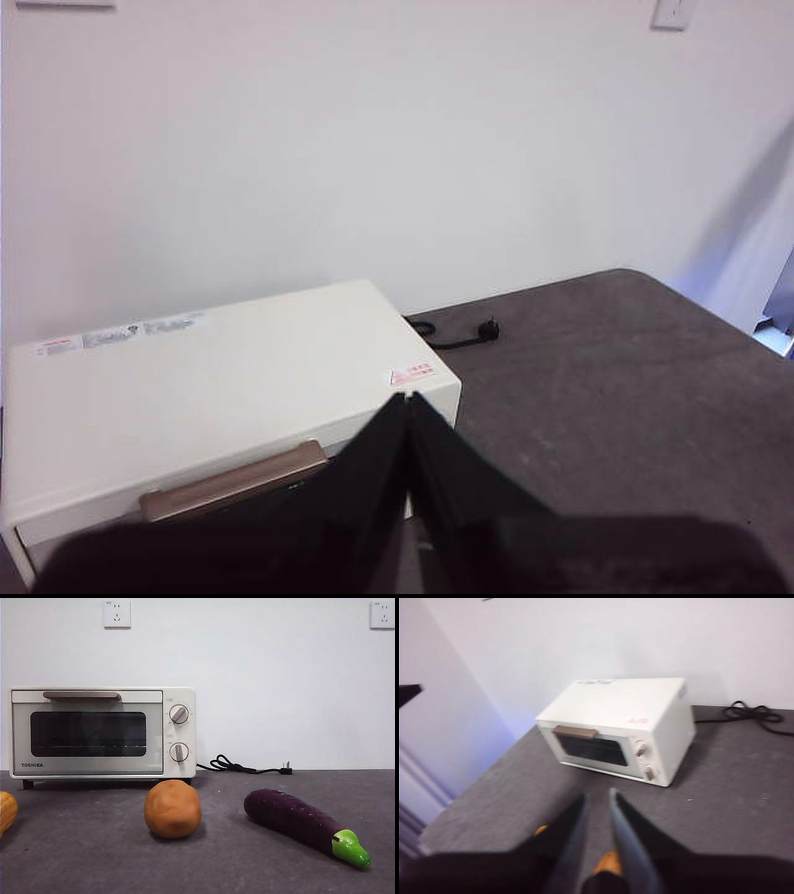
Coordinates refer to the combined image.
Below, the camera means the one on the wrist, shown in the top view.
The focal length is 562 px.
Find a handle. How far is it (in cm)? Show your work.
Location: (232, 482)
Edge pixels: (228, 470), (238, 500)
Span in pixels = sqrt((238 - 228)^2 + (500 - 470)^2) = 32 px
Actual span ≈ 2.5 cm
Distance from the camera = focal length * actual span / span in pixels = 562 * 2.5 / 32 = 43.9 cm
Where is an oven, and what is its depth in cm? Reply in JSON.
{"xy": [225, 408], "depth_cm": 46.7}
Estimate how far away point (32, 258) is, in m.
0.655
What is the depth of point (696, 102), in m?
1.033
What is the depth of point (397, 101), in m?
0.763
